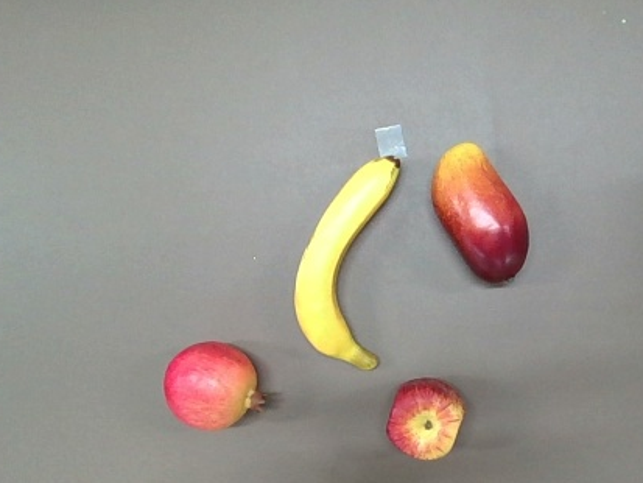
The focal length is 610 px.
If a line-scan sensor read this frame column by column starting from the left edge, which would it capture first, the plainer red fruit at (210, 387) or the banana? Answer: the plainer red fruit
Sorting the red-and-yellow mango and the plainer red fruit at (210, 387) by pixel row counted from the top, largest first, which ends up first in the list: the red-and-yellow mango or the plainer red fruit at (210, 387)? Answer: the plainer red fruit
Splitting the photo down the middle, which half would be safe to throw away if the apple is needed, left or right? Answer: left
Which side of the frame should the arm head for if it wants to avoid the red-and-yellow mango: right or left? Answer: left
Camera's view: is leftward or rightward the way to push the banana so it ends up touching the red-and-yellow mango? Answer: rightward
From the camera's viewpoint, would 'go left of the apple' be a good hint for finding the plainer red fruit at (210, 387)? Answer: yes
